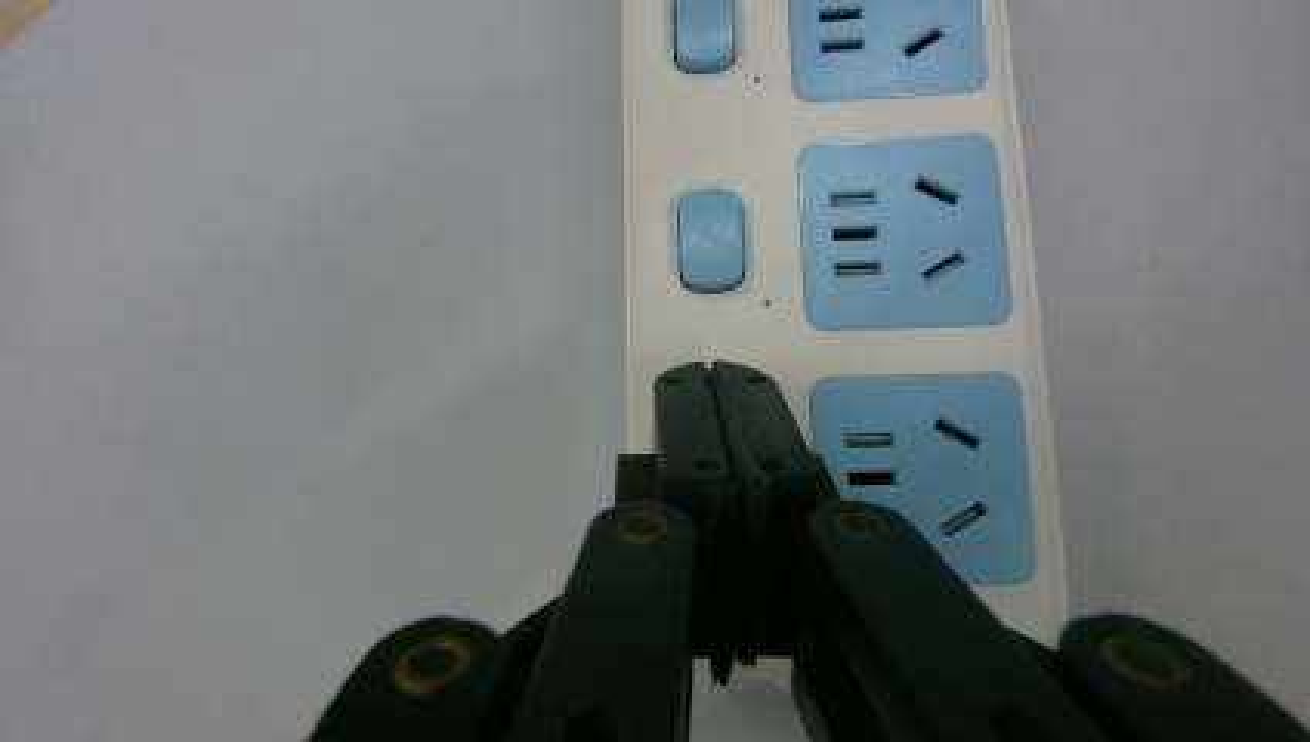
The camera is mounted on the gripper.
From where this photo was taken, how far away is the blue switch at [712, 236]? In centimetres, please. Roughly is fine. 12 centimetres
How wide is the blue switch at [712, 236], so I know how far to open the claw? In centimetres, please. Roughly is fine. 1 centimetre
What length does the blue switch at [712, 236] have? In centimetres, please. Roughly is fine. 2 centimetres
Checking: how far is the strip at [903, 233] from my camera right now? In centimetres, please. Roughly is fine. 12 centimetres
